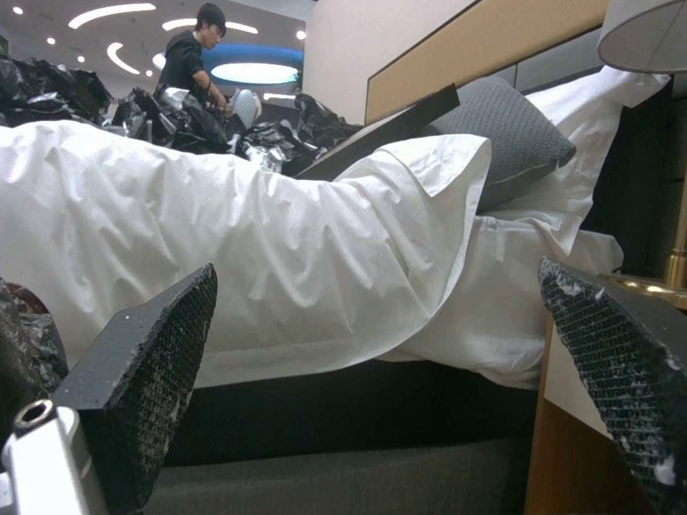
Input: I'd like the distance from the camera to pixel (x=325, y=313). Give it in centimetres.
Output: Looks like 56.0 centimetres.
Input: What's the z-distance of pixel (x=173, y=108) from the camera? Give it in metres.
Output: Pixel (x=173, y=108) sits about 1.153 metres away.
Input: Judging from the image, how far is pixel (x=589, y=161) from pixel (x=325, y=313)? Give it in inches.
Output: Roughly 25.7 inches in a straight line.
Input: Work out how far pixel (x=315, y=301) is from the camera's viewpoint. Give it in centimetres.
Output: About 55.5 centimetres.
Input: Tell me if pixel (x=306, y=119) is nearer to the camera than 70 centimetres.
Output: No
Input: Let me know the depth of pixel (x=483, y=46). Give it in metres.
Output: Roughly 1.433 metres.
